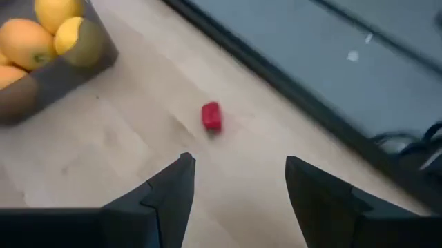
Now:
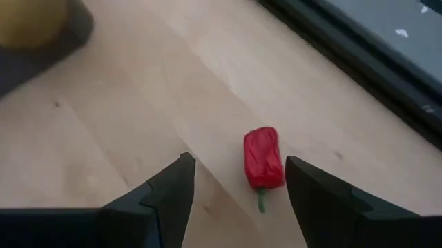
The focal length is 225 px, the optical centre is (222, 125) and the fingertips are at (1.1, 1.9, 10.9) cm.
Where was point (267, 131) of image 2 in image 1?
[213, 103]
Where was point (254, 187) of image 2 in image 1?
[206, 128]
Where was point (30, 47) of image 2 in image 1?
[85, 66]
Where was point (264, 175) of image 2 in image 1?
[211, 122]
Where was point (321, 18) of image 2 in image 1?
[243, 50]
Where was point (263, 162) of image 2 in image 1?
[211, 116]
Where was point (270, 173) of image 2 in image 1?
[214, 121]
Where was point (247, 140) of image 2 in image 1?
[203, 108]
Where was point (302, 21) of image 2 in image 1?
[234, 51]
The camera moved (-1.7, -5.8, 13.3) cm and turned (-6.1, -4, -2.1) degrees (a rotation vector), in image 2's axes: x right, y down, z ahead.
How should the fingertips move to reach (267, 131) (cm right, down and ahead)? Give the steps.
In image 1: (213, 103)
Lens distortion: small
With the camera's turn undone = (213, 103) rotated by (6.1, 4, 2.1) degrees = (230, 78)
Parallax in y = 78 - 131 = -53 px
Pixels from centre = 78 - 125 = -47 px
Depth = (focal length × move down - pixels from centre × move ahead) / parallax = (225 × (-5.8) - (-47) × 13.3) / (-53) = (-1305 - (-625.1)) / (-53) = -679.9 / (-53) = 12.8 cm
Right of the camera = (x - centre x) × depth / focal length = (267 - 222) × 12.8 / 225 = 2.6 cm
Down from the camera = (y - centre y) × depth / focal length = (131 - 125) × 12.8 / 225 = 0.3 cm
From the fingertips = (right, down, depth) - fingertips = (2.6, 0.3, 12.8) - (1.1, 1.9, 10.9) = (1.5, -1.6, 1.9) cm
Between the fingers? no
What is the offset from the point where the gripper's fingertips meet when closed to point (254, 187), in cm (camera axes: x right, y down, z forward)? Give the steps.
In image 1: (206, 128)
Lens distortion: small
With the camera's turn undone = (206, 128) rotated by (6.1, 4, 2.1) degrees = (222, 104)
Parallax in y = 104 - 187 = -83 px
Pixels from centre = 104 - 125 = -21 px
Depth = (focal length × move down - pixels from centre × move ahead) / parallax = (225 × (-5.8) - (-21) × 13.3) / (-83) = (-1305 - (-279.3)) / (-83) = -1025.7 / (-83) = 12.4 cm
Right of the camera = (x - centre x) × depth / focal length = (254 - 222) × 12.4 / 225 = 1.8 cm
Down from the camera = (y - centre y) × depth / focal length = (187 - 125) × 12.4 / 225 = 3.4 cm
From the fingertips = (right, down, depth) - fingertips = (1.8, 3.4, 12.4) - (1.1, 1.9, 10.9) = (0.7, 1.5, 1.5) cm
Between the fingers? no
